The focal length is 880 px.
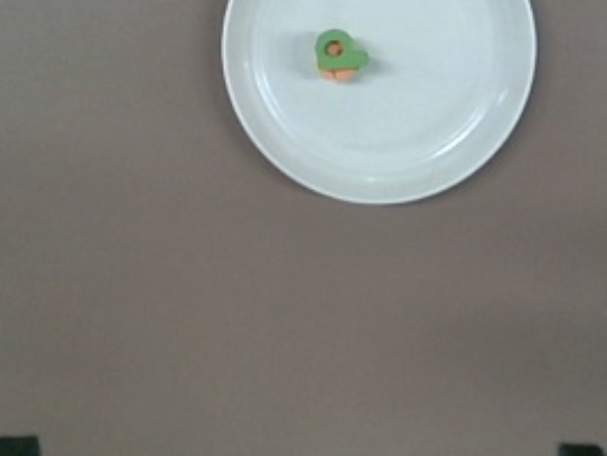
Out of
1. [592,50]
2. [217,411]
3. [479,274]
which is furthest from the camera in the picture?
[217,411]

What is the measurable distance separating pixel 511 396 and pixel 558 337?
5.5cm

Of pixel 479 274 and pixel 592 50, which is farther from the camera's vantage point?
pixel 479 274

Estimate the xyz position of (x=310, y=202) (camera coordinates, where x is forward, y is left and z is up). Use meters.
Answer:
(0.603, -0.005, 0.019)

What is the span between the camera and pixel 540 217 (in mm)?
593

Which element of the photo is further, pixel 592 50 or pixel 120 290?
pixel 120 290

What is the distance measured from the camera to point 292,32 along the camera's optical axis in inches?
22.27

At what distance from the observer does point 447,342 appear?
624 mm

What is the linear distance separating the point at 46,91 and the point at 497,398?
1.250ft

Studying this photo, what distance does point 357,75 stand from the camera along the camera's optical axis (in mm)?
572

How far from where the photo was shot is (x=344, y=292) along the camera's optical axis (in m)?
0.620

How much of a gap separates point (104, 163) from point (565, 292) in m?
0.331

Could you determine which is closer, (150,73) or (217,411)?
(150,73)

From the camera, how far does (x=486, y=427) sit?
64.1cm

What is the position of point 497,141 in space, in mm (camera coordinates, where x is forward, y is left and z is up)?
(560, -126, 57)

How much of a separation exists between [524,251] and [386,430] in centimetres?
16.5

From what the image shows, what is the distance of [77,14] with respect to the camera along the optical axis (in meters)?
0.577

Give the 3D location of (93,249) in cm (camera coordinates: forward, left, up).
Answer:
(62.5, 14.6, -1.4)

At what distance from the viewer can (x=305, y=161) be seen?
1.912ft

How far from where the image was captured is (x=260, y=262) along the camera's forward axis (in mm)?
618

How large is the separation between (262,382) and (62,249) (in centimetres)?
17.0

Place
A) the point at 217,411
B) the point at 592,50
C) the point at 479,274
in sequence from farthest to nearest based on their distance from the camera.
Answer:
the point at 217,411 > the point at 479,274 > the point at 592,50

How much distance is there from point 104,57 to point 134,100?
0.112 feet
